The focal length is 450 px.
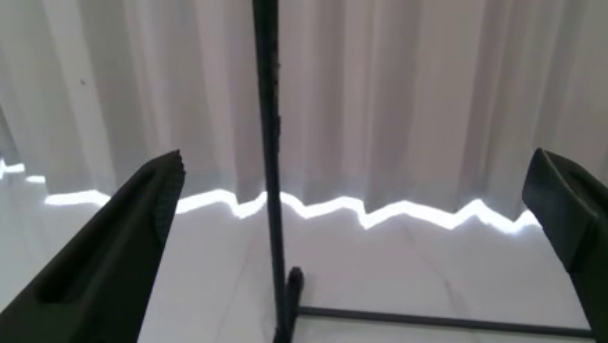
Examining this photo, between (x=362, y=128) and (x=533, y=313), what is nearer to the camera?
(x=533, y=313)

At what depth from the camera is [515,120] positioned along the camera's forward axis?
1.188m

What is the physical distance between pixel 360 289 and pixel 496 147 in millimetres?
557

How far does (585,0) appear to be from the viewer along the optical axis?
102.8 cm

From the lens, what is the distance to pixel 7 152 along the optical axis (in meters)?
1.459

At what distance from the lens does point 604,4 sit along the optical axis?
1027 millimetres

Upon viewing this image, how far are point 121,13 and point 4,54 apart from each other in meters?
0.368

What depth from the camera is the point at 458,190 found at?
1.292 metres

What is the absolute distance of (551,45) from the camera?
1080 millimetres

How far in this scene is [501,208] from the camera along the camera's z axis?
4.258 ft

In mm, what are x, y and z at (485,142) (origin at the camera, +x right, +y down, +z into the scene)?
(508, -81, 1243)

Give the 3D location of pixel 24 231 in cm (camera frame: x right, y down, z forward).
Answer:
(-75.6, 16.2, 124.5)

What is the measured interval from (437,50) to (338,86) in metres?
0.271

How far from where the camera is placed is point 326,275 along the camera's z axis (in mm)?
1129

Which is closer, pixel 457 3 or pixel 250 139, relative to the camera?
pixel 457 3

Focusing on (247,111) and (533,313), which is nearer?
(533,313)

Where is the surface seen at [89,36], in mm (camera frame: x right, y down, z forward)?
(-546, -345, 1177)

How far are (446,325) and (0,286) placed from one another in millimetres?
1039

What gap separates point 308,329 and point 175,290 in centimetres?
33.1

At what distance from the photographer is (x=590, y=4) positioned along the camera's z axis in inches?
40.58

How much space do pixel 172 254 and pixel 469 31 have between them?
927 millimetres
